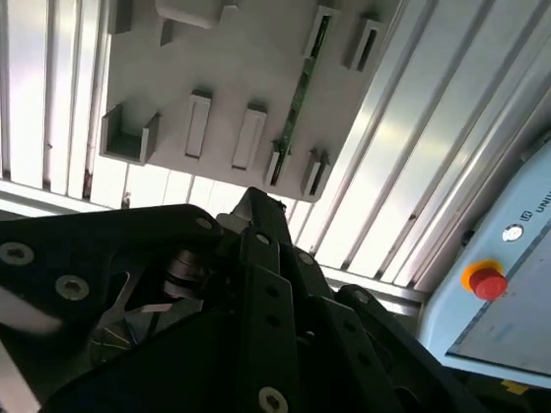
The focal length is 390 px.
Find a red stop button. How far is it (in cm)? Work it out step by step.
Position in the image: (488, 283)
Opposite edges: (476, 295), (499, 272)
Size in pixels = √((499 − 476)² + (295 − 272)²) = 33 px
Real size ≈ 2.8 cm
Depth = focal length × real size ÷ size in pixels = 390 × 2.8 ÷ 33 = 33.1 cm
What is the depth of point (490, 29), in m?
0.296
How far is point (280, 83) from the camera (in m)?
0.318
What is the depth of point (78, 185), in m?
0.385
